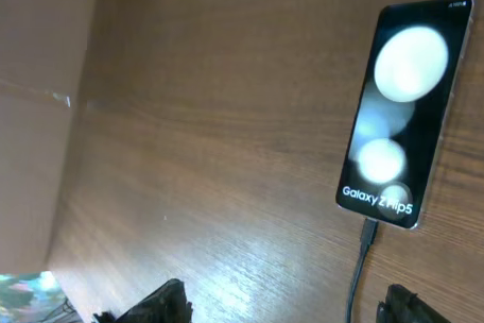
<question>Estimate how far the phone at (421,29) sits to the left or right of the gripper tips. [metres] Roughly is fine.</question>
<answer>0.10 right</answer>
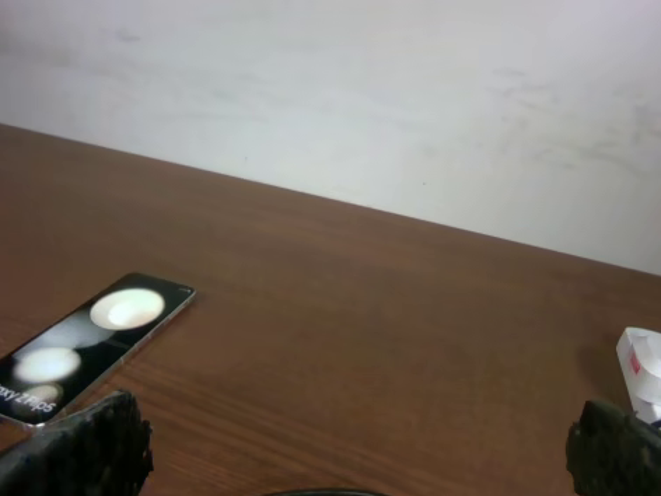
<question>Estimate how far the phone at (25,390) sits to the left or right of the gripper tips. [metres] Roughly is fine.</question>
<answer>0.22 left</answer>
